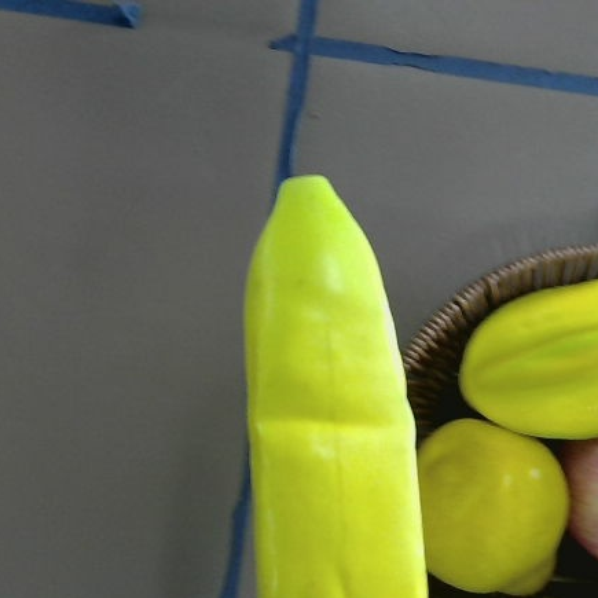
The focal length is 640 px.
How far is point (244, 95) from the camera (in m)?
0.344
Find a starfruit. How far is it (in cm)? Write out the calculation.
Pixel: (583, 360)
Edge pixels: (561, 286), (590, 437)
Apparent size = √((590 − 561)² + (437 − 286)²) = 154 px
Physical size ≈ 7.2 cm
Distance from the camera = focal length × physical size ÷ apparent size = 640 × 7.2 ÷ 154 = 29.9 cm
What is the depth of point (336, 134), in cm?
34.4
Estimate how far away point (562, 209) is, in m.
0.345
